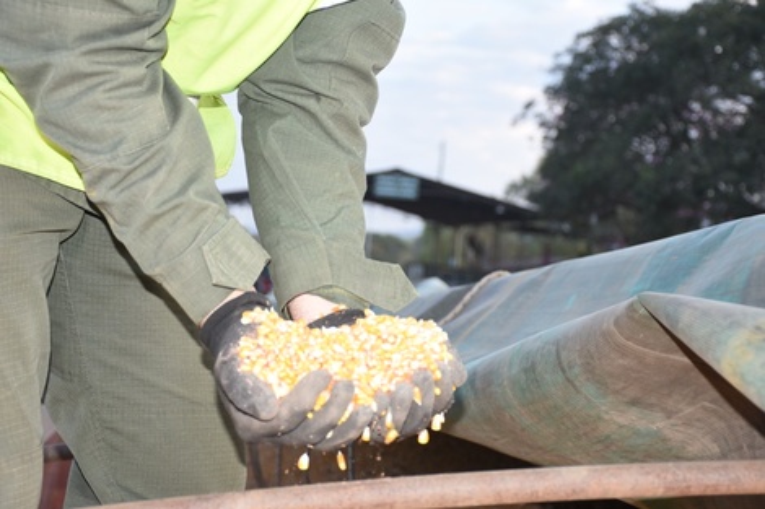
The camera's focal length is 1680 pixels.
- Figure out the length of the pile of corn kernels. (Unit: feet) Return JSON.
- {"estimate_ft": 0.6}
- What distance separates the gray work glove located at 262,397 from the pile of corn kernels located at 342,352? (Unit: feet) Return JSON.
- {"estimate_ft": 0.3}
